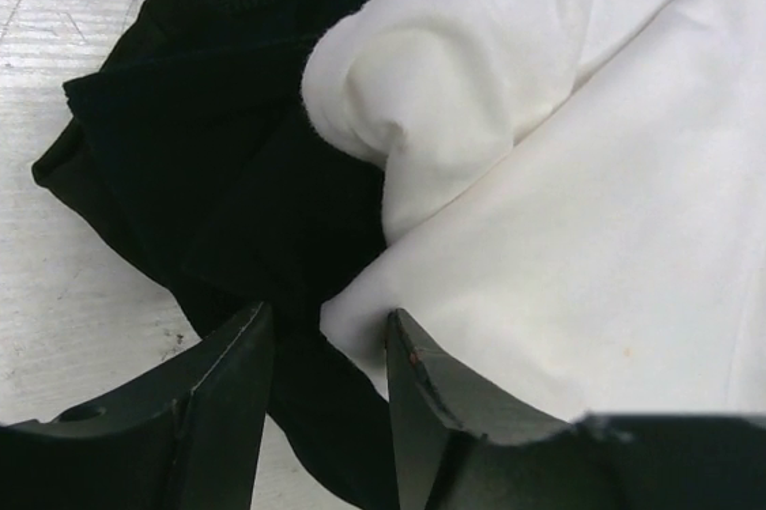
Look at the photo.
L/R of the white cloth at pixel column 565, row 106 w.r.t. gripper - right
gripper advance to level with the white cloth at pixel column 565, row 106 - 4.5 cm
